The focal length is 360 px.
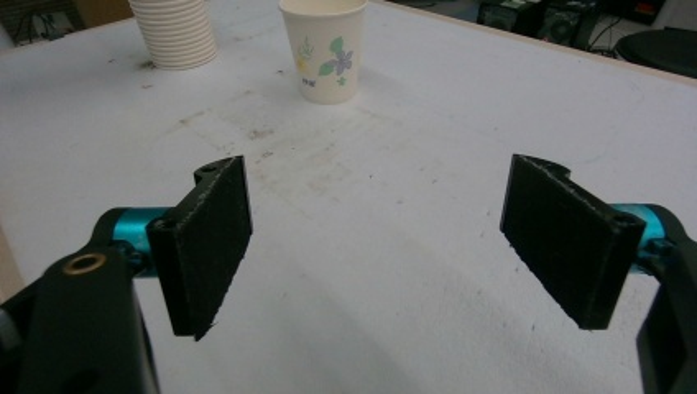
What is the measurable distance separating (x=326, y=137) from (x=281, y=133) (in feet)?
0.12

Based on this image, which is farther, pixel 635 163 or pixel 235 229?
pixel 635 163

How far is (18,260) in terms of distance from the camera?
0.687 ft

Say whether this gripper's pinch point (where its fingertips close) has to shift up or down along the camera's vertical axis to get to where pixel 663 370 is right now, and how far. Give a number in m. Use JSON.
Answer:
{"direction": "down", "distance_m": 0.024}

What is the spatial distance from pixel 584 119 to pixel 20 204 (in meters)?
0.43

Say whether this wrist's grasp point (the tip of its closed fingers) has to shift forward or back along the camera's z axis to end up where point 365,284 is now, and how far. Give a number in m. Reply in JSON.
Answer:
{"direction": "forward", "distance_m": 0.079}

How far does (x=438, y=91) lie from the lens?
1.115 ft

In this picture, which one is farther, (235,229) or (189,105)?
(189,105)

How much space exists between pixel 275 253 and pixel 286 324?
0.04 meters

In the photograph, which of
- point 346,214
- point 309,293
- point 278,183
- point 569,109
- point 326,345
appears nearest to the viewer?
point 326,345

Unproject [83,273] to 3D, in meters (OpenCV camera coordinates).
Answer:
(-0.047, 0.014, 0.063)

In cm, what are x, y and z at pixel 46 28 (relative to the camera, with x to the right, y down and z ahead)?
(-154.6, -86.2, 182.3)

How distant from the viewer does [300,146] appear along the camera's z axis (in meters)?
0.28

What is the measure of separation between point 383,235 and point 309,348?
0.08m

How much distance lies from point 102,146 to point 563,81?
16.54 inches

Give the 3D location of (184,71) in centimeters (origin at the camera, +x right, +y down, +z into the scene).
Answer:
(-17.7, -13.6, 38.6)

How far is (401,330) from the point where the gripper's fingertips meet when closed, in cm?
8.6

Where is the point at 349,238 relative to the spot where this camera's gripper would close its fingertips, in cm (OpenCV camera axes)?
(-0.8, 1.9, 10.2)

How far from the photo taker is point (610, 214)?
7.4 centimetres

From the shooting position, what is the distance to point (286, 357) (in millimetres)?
165

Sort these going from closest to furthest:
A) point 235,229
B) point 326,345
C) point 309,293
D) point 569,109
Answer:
point 235,229, point 326,345, point 309,293, point 569,109

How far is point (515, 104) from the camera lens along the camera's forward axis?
1.049 ft

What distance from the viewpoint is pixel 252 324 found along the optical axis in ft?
0.58

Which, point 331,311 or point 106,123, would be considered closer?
point 331,311

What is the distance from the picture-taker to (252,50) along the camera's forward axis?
42.3 centimetres

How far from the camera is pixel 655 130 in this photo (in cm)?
28.6

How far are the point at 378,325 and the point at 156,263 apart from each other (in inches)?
4.97
